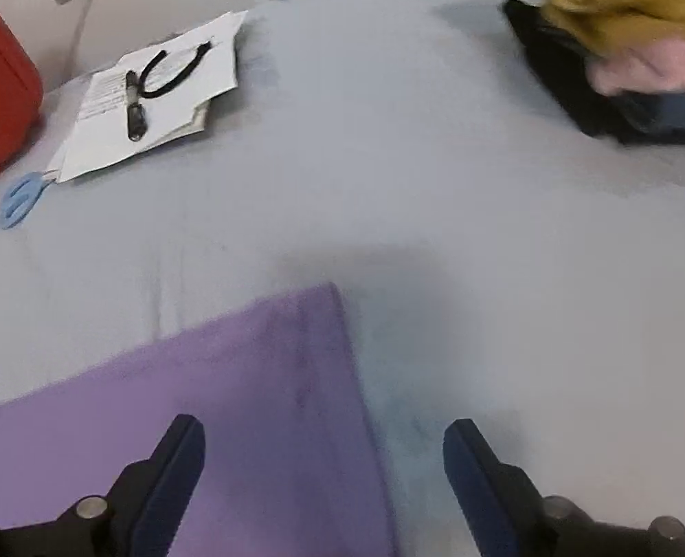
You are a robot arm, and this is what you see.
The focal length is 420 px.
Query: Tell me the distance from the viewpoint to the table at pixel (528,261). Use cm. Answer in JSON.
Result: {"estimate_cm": 20.7}
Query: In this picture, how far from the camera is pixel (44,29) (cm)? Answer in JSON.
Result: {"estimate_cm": 45.6}
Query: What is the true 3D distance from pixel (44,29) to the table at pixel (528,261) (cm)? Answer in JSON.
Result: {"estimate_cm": 73.0}
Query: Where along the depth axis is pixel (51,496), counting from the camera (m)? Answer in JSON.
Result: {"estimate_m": 0.173}
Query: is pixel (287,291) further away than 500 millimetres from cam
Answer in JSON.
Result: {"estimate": false}
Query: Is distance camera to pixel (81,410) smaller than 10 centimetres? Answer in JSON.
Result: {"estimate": false}
